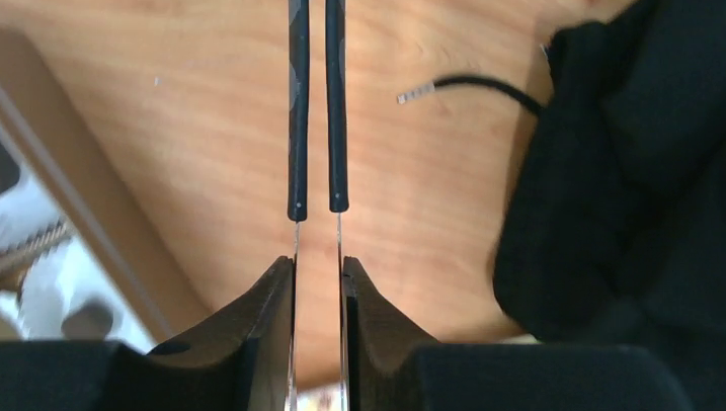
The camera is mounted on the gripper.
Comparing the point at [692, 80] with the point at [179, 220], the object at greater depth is the point at [179, 220].
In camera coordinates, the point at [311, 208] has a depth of 23.8 cm.
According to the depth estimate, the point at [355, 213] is 24.2 cm from the camera.
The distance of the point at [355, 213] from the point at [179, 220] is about 9.6 cm.
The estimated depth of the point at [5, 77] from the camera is 16.7 cm.
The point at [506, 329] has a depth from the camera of 27.0 cm.
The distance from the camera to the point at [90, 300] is 22.7 cm.
